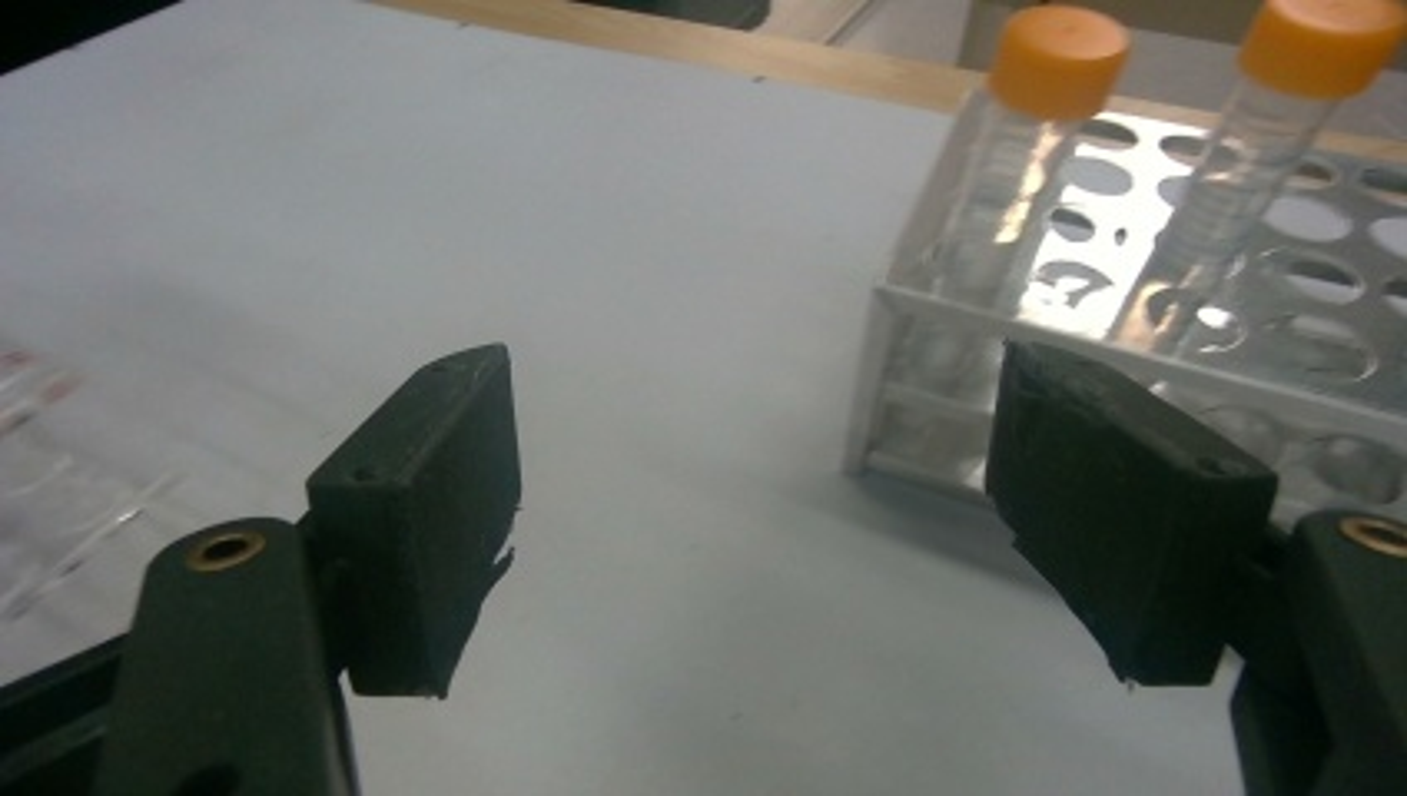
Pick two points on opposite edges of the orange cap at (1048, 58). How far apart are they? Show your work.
Real size ≈ 2.0 cm
Edge pixels: (1000, 42), (1113, 80)
Size in pixels = √((1113 − 1000)² + (80 − 42)²) = 119 px
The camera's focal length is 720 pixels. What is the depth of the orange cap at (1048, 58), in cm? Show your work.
Depth = focal length × real size ÷ size in pixels = 720 × 2.0 ÷ 119 = 12.1 cm
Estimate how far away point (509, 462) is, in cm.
10.0
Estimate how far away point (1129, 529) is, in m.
0.075
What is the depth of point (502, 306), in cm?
27.1
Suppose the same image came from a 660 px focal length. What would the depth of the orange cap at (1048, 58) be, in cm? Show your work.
Depth = focal length × real size ÷ size in pixels = 660 × 2.0 ÷ 119 = 11.1 cm
